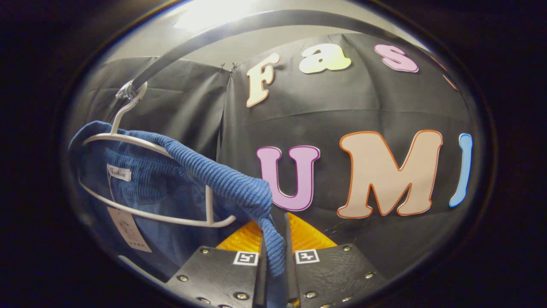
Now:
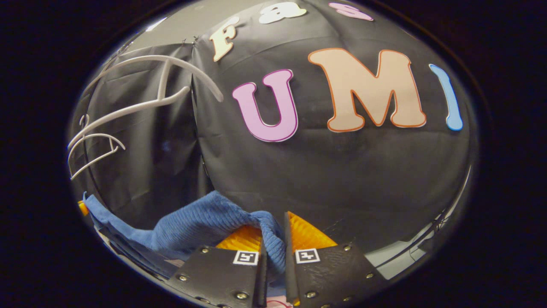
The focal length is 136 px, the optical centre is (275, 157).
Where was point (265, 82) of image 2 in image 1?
[290, 154]
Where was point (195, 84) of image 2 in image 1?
[224, 124]
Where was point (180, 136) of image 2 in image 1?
hidden
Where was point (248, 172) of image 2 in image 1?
hidden
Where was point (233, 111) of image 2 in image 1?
[254, 167]
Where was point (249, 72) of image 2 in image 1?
[278, 134]
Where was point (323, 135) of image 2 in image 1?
[331, 216]
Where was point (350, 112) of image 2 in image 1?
[361, 203]
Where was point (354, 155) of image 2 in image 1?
[353, 237]
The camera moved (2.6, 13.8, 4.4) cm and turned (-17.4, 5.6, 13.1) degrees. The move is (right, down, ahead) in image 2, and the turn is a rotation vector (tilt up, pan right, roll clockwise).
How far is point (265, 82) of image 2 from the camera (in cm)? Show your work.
Match in image 1: (290, 154)
Lens distortion: too large to triangulate
Depth by eye: about 42.7 cm
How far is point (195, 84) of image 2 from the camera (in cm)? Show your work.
Match in image 1: (224, 124)
Lens distortion: too large to triangulate
Depth by eye: about 63.8 cm
